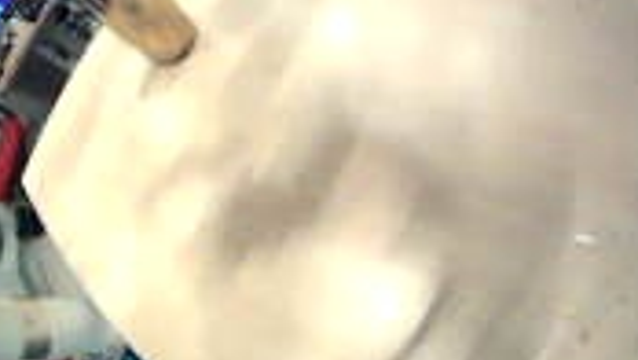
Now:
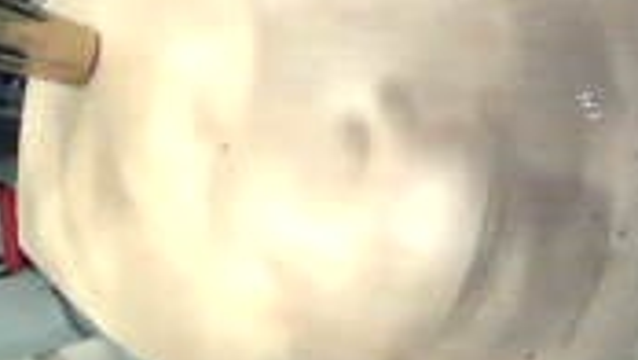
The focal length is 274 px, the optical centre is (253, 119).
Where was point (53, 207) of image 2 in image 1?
[82, 161]
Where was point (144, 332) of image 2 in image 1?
[141, 309]
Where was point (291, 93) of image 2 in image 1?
[370, 148]
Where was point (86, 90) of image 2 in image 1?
[163, 70]
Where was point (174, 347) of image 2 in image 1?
[170, 331]
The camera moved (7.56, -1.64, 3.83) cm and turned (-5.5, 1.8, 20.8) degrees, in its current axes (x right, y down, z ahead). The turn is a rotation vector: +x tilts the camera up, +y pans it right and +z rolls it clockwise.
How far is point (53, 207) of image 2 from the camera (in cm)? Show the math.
In image 1: (82, 161)
Lens distortion: too large to triangulate
Depth ≈ 42.7 cm
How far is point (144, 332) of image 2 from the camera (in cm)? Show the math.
In image 1: (141, 309)
Lens distortion: too large to triangulate
Depth ≈ 28.1 cm
